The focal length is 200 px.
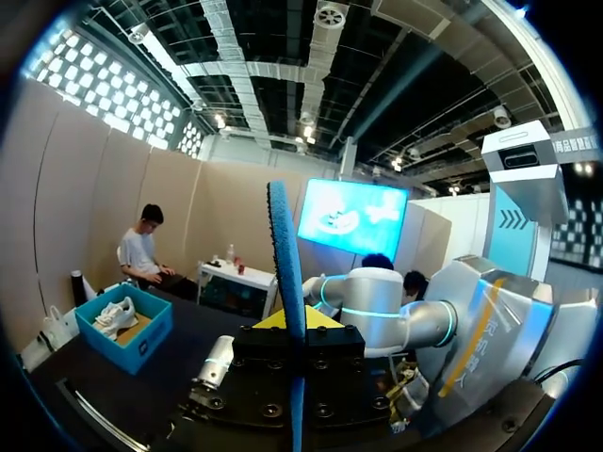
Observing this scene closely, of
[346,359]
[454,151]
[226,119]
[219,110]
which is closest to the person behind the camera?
[346,359]

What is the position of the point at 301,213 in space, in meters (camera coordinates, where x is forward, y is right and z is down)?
(2.159, 0.021, -0.186)

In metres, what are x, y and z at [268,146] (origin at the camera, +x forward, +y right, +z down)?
(6.868, -1.148, -3.113)

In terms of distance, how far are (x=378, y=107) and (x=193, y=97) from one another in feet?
16.479

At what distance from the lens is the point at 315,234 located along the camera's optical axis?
2044 millimetres

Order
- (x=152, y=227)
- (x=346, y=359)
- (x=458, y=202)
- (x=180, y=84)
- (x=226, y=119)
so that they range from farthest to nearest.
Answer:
1. (x=226, y=119)
2. (x=180, y=84)
3. (x=458, y=202)
4. (x=152, y=227)
5. (x=346, y=359)

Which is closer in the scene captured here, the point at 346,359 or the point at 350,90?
the point at 346,359

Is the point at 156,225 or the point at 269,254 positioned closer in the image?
the point at 156,225

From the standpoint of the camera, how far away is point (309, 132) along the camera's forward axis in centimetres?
575.4

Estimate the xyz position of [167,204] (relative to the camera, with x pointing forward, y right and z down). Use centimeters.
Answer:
(221.5, -176.6, -34.1)

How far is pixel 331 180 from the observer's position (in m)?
1.942

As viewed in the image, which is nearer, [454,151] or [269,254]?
[269,254]

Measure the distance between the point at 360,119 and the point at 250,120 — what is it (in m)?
3.265

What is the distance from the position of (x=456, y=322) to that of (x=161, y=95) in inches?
263.60

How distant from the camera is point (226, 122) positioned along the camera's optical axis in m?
6.174

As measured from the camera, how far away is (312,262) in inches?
91.60

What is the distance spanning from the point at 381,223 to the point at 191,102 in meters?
6.694

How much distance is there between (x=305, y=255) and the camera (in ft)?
7.697

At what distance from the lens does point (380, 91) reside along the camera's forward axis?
3396 mm

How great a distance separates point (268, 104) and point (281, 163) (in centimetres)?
245.8

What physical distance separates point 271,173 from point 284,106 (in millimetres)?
3948

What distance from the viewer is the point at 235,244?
244.5 cm

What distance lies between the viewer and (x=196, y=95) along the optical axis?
13.630 feet
